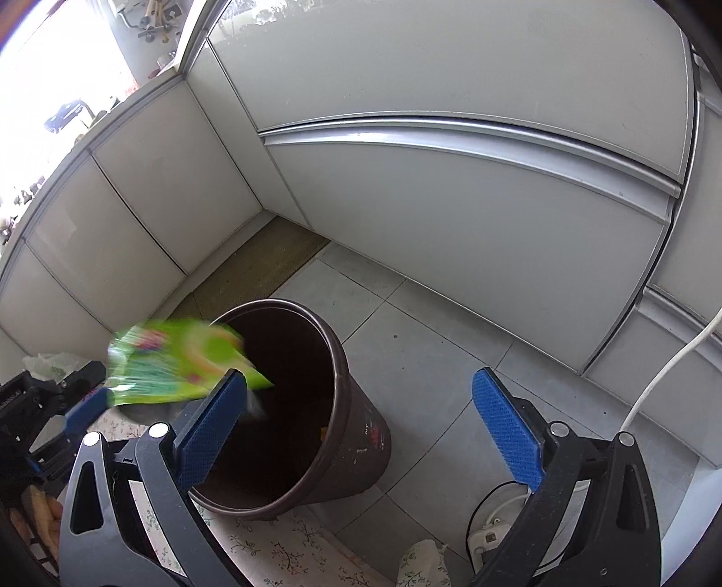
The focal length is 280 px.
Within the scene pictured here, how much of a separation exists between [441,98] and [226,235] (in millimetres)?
970

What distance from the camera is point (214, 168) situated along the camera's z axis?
812 millimetres

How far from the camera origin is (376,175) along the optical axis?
1.186ft

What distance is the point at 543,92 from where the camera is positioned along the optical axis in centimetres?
12.4

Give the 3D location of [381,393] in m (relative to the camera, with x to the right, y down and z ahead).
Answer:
(0.039, 0.184, 0.496)

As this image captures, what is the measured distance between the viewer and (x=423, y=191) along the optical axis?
316mm

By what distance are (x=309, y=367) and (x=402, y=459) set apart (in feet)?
0.729

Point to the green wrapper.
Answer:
(179,360)

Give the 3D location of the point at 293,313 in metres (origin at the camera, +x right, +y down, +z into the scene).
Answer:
(-0.075, 0.020, 0.301)

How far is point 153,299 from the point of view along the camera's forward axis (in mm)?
846

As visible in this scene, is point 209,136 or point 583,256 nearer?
point 583,256

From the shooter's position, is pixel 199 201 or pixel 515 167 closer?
pixel 515 167

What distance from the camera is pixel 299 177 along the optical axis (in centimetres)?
56.2

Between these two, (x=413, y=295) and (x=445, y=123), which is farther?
(x=413, y=295)

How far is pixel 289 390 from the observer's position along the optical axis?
44.5cm

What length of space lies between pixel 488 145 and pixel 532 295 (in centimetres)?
18.7

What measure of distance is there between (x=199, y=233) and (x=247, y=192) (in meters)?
0.240

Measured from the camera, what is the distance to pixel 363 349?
0.572m
